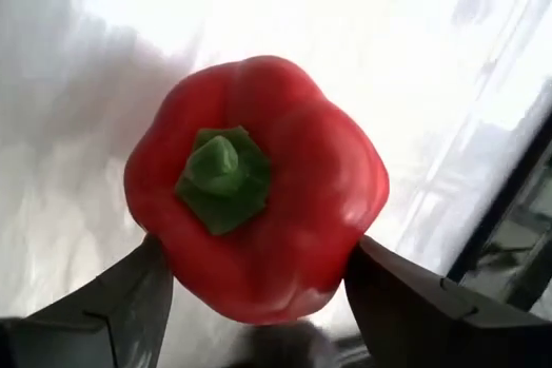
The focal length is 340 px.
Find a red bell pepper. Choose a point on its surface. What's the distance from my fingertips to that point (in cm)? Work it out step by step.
Where the fingertips would meet: at (259, 251), depth ≈ 10.9 cm
Red bell pepper: at (255, 185), depth ≈ 8.9 cm
Forward = object depth − fingertip depth = 8.9 − 10.9 = -2.0 cm
Right of the fingertips ≈ -0.3 cm
Down from the fingertips ≈ -2.1 cm
Distance = √(forward² + right² + down²) = √((-2.0)² + (-0.3)² + (-2.1)²) = 2.9 cm
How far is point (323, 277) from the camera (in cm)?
8.6
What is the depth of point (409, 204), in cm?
33.0
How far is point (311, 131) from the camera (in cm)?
8.3
